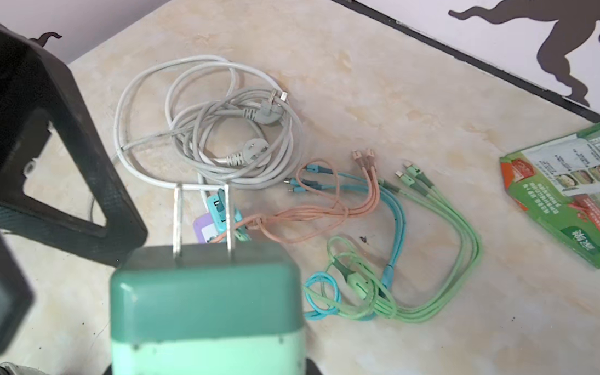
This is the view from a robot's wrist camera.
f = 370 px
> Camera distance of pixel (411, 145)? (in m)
About 0.487 metres from the camera.
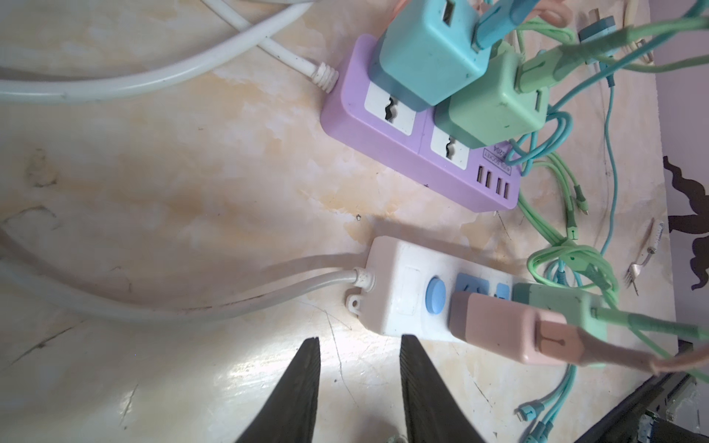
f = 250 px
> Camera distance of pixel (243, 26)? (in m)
About 0.129 metres from the camera.
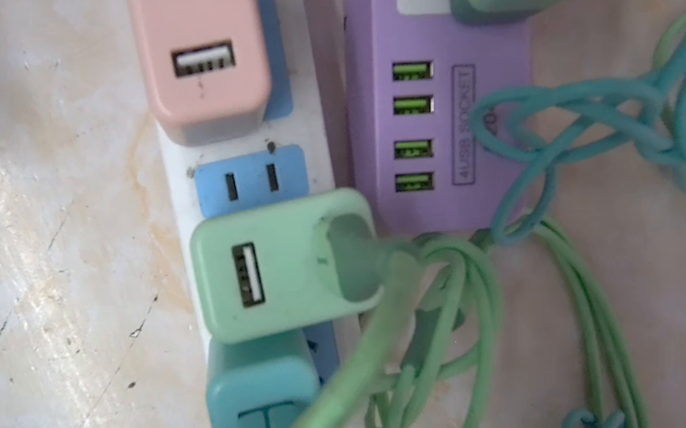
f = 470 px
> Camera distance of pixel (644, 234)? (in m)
About 0.209 metres from the camera.
